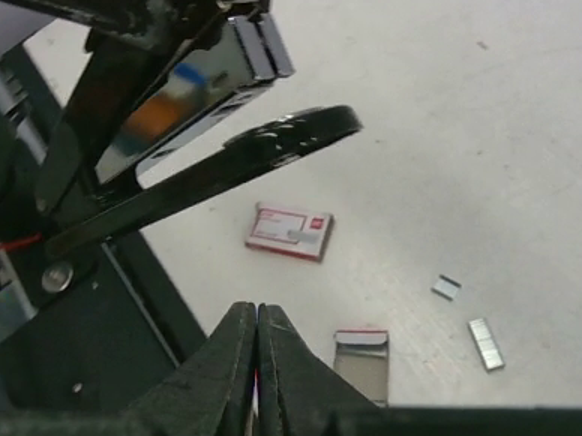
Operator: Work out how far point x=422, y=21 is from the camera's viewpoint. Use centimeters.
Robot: Point x=422, y=21 sits 56.3 centimeters from the camera.
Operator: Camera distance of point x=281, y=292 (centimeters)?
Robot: Looking through the camera, point x=281, y=292 is about 47.3 centimeters away.
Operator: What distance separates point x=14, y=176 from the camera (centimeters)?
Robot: Looking through the camera, point x=14, y=176 is about 50.7 centimeters away.
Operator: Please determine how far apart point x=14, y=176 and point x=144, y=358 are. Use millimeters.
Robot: The vector from point x=14, y=176 to point x=144, y=358 has a length of 198 millimeters.
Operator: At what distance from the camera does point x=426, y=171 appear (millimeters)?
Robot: The z-distance from the camera to point x=426, y=171 is 491 millimeters.
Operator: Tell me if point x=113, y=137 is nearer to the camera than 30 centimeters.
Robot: Yes.
